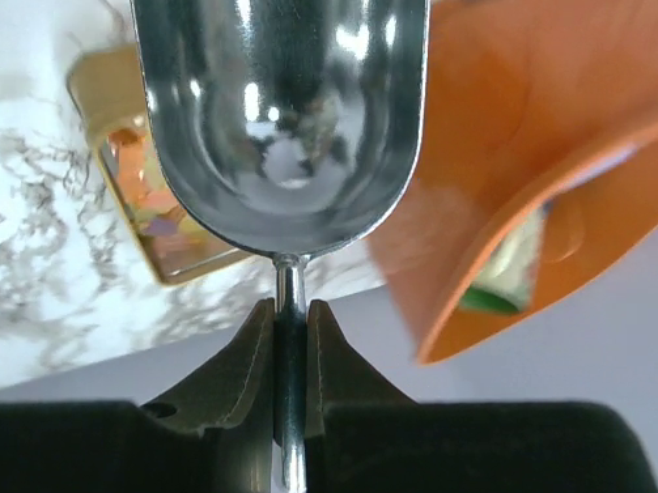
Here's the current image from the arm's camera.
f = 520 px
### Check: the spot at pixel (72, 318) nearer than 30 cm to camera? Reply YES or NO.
NO

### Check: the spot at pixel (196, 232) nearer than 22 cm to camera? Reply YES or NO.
NO

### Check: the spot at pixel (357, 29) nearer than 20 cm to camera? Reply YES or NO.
YES

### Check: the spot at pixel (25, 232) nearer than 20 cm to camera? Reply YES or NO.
NO

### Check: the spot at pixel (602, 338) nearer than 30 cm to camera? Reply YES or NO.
NO

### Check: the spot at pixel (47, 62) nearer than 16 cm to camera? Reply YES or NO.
NO

